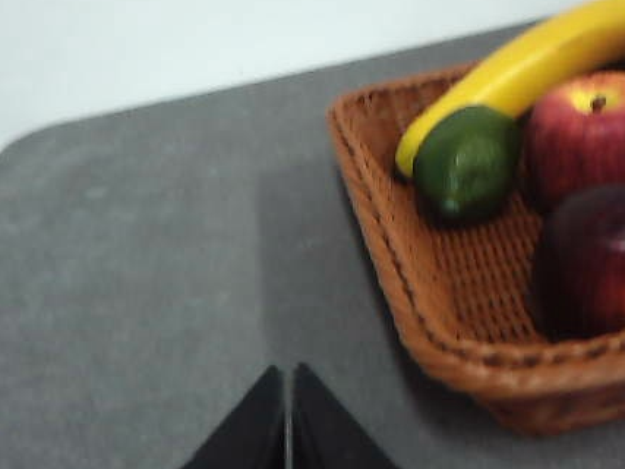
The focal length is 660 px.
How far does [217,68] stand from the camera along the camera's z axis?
2.299ft

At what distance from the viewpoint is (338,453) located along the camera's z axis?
89 millimetres

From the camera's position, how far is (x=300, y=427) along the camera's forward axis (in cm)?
10.2

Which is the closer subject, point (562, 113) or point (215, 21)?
point (562, 113)

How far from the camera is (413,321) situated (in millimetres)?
240

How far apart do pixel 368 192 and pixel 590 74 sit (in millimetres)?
185

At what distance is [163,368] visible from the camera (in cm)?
33.4

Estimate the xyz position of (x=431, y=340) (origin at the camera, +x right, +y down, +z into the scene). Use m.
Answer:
(0.041, 0.037, 0.233)

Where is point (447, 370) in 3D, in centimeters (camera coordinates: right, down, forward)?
(4.4, 4.4, 21.9)

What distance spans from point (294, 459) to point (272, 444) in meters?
0.03

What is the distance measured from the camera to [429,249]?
0.36 metres

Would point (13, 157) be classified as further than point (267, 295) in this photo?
Yes

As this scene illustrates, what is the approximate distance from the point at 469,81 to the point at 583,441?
0.777 feet

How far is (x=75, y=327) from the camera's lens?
37.8 centimetres

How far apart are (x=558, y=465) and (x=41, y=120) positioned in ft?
2.05

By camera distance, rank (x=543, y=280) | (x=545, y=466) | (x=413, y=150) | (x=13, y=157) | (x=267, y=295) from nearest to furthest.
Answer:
(x=545, y=466), (x=543, y=280), (x=267, y=295), (x=413, y=150), (x=13, y=157)

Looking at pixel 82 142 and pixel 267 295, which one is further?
pixel 82 142

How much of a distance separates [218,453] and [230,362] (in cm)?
24.4

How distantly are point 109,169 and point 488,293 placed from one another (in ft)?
1.21

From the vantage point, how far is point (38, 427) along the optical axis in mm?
313

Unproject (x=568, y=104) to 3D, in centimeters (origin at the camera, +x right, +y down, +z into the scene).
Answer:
(12.8, -6.5, 33.7)

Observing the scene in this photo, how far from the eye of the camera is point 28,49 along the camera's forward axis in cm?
66.5

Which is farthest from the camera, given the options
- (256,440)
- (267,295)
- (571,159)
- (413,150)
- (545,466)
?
(413,150)
